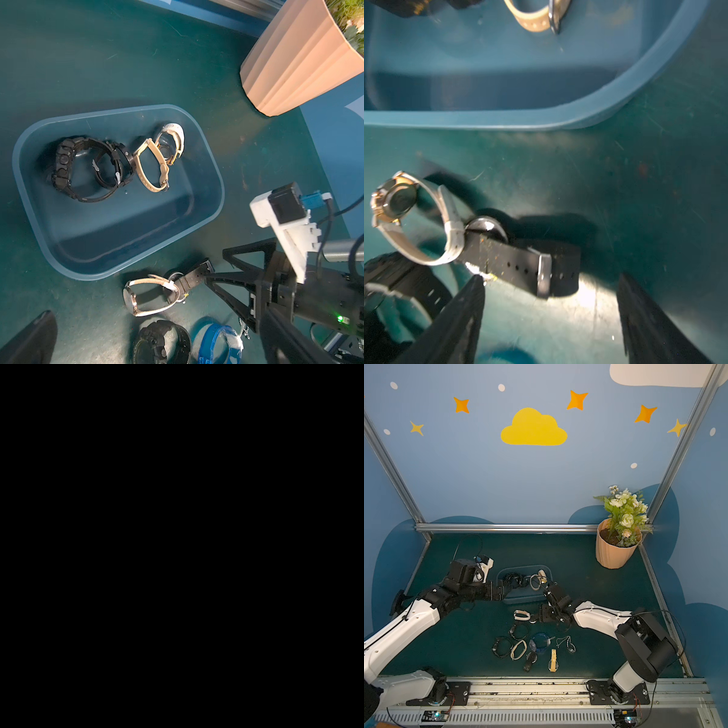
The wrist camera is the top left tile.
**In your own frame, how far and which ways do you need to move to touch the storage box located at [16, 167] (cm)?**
Left by 12.6 centimeters / up by 2.5 centimeters / forward by 10.7 centimeters.

